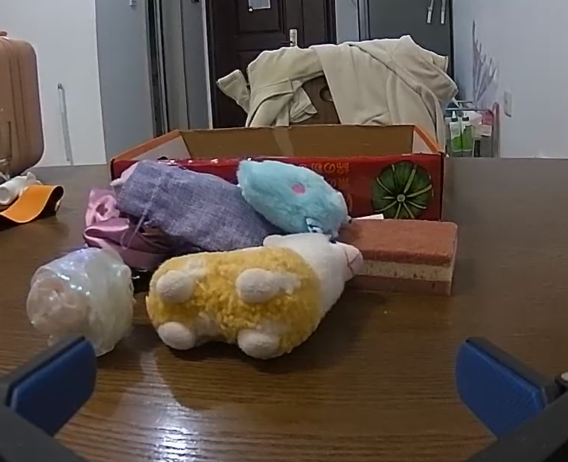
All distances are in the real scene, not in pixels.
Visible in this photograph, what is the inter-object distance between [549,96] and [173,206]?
4.641 feet

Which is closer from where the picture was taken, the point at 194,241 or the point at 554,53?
the point at 194,241

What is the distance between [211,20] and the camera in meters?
4.787

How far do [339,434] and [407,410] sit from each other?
0.036 meters

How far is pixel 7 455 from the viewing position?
0.063 metres

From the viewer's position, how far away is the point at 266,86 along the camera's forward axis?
1.347m

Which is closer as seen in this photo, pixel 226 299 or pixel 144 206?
pixel 226 299

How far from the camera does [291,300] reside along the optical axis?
0.285m

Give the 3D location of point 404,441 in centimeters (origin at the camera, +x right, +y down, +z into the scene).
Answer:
(5.4, 9.4, 23.0)

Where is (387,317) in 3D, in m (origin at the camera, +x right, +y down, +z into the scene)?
(0.066, 0.055, 0.347)

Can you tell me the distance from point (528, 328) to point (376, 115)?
3.432 ft

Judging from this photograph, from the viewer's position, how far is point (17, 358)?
0.306 meters

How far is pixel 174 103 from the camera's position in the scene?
13.916 ft

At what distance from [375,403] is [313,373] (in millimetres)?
42

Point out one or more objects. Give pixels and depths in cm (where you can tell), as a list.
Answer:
- purple pouch [195, 212]: 38.8 cm
- blue plush [292, 194]: 37.8 cm
- red-brown sponge [411, 250]: 37.0 cm
- yellow plush [246, 291]: 28.3 cm
- pearly wrapped ball [83, 299]: 28.7 cm
- red cardboard box [276, 149]

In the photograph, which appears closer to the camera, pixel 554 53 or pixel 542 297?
pixel 542 297

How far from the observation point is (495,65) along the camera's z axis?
6.779 feet

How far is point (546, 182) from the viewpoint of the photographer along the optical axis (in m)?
0.656
